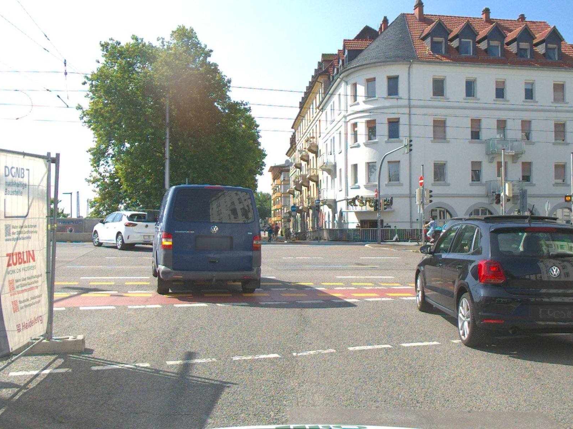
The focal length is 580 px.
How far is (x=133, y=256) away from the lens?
19.4m

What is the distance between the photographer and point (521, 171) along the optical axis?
49553 mm

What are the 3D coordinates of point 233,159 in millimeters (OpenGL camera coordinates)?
(-4310, 4208, -46840)

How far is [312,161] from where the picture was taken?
75800 mm

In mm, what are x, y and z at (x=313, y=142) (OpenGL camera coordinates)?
(3250, 8387, -70338)

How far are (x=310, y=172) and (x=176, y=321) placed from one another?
7167 centimetres

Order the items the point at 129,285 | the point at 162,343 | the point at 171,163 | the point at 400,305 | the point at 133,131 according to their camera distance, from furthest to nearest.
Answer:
the point at 171,163 → the point at 133,131 → the point at 129,285 → the point at 400,305 → the point at 162,343

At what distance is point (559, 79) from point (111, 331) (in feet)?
171

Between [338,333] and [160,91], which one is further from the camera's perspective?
[160,91]

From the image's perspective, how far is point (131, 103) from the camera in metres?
43.1

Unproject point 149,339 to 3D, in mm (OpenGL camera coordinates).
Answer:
(-1606, -1398, -6802)

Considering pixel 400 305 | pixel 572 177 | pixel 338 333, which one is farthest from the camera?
pixel 572 177

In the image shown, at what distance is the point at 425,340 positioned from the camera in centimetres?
706

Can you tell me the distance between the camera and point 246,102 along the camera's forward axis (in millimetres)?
45808

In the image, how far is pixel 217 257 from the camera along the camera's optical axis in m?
9.79

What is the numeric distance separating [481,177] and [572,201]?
23982 mm

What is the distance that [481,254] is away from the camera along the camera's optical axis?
262 inches

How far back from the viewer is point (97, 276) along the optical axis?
43.8 ft

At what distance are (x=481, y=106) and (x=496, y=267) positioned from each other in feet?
151

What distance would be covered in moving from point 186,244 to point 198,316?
5.85 ft

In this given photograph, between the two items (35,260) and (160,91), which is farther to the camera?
(160,91)

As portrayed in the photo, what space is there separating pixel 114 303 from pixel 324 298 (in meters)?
3.66

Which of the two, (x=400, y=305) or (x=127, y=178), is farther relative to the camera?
(x=127, y=178)
